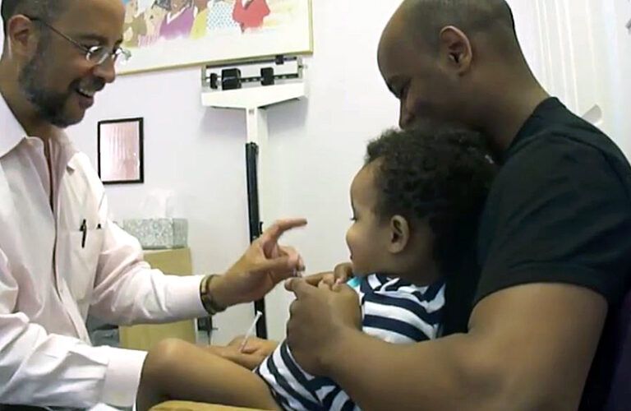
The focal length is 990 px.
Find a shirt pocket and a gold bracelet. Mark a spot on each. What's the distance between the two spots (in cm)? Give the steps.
Shirt pocket: at (82, 261), depth ≈ 162.1 cm
Gold bracelet: at (209, 296), depth ≈ 161.3 cm
Offset across the image ≈ 21.6 cm
Depth offset = 162.1 - 161.3 = 0.8 cm
Distance = √(offset across the image² + depth offset²) = √(21.6² + 0.8²) = 21.6 cm
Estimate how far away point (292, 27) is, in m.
2.341
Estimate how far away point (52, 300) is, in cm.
151.1
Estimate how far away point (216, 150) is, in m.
2.431
